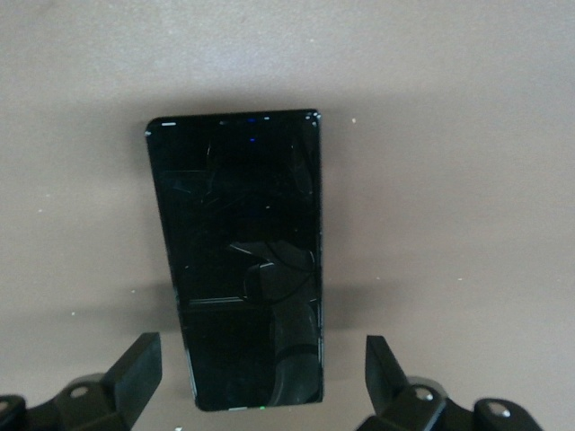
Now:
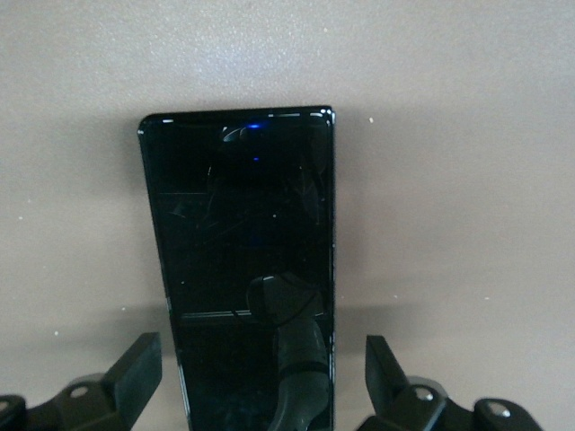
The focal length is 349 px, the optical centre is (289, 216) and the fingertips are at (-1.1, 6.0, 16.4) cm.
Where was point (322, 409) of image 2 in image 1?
[316, 389]
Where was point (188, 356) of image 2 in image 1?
[192, 333]
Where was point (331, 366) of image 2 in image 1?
[319, 343]
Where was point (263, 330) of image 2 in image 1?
[260, 313]
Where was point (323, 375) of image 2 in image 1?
[316, 357]
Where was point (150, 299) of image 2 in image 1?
[157, 281]
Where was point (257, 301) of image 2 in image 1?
[254, 287]
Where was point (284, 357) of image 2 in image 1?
[280, 341]
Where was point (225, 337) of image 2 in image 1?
[225, 315]
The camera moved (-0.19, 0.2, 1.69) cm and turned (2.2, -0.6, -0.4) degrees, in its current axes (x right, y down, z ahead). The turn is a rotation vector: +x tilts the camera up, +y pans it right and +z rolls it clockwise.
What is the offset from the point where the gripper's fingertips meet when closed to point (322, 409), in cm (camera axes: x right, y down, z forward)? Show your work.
In image 1: (316, 389)
Lens distortion: small
Corrected for the turn = (316, 389) rotated by (-2.2, 0.6, 0.4) degrees = (319, 406)
Disparity in x = 319 - 322 = -3 px, too small to triangulate
Depth by eye: about 16.4 cm
Right of the camera = (x - centre x) * depth / focal length = (322 - 289) * 16.4 / 349 = 1.6 cm
Down from the camera = (y - centre y) * depth / focal length = (409 - 216) * 16.4 / 349 = 9.1 cm
From the fingertips = (right, down, depth) - fingertips = (1.6, 9.1, 16.4) - (-1.1, 6.0, 16.4) = (2.7, 3.1, 0.0) cm
Between the fingers? no
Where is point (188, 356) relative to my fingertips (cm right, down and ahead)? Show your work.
In image 1: (192, 333)
Lens distortion: small
Corrected for the turn = (192, 333) rotated by (-2.2, 0.6, 0.4) degrees = (194, 347)
Disparity in y = 347 - 356 = -9 px, too small to triangulate
Depth by eye: about 15.2 cm
Right of the camera = (x - centre x) * depth / focal length = (188 - 289) * 15.2 / 349 = -4.4 cm
Down from the camera = (y - centre y) * depth / focal length = (356 - 216) * 15.2 / 349 = 6.1 cm
From the fingertips = (right, down, depth) - fingertips = (-4.4, 6.1, 15.2) - (-1.1, 6.0, 16.4) = (-3.3, 0.1, -1.2) cm
Between the fingers? maybe
